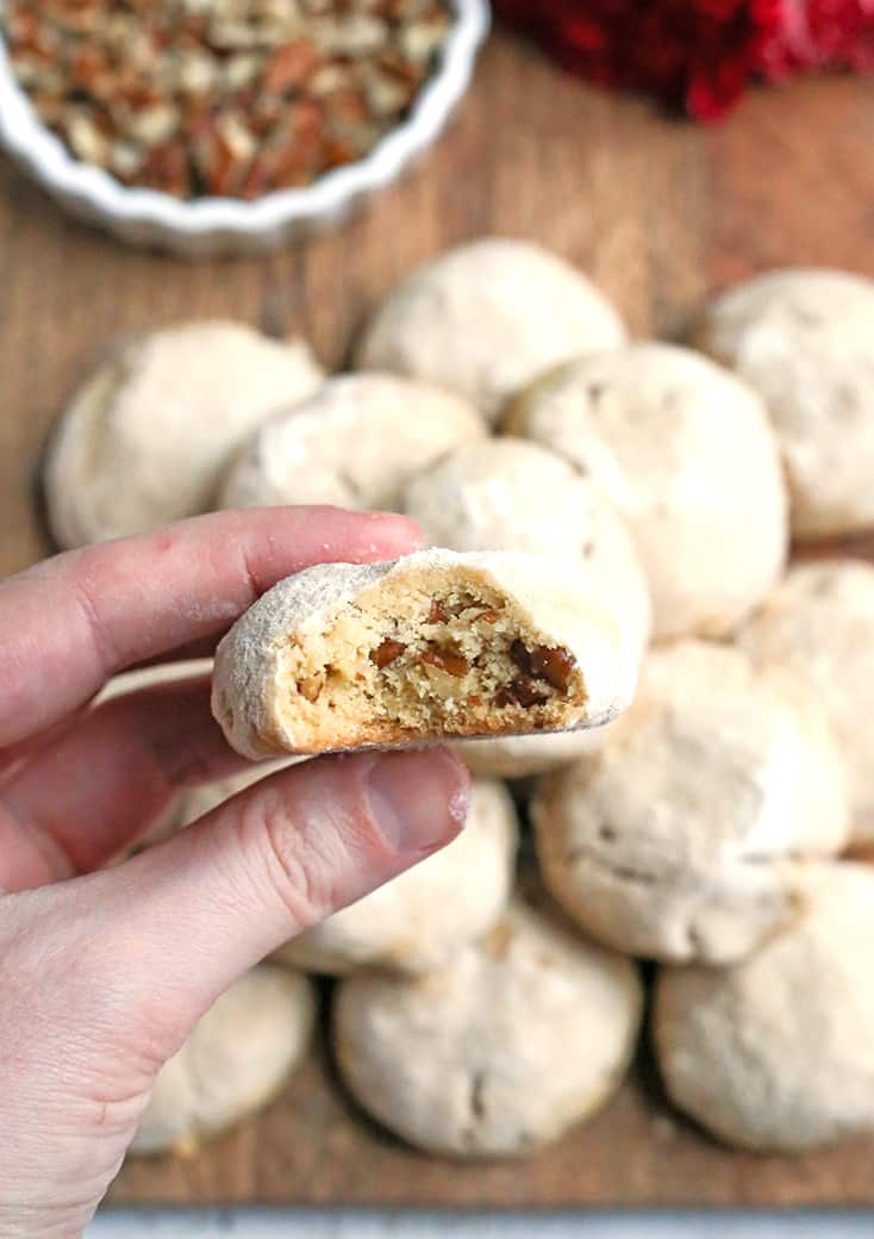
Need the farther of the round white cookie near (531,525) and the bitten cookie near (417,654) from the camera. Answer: the round white cookie
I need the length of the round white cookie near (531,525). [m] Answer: 0.059 m
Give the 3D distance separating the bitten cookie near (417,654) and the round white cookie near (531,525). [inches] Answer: 3.5 in
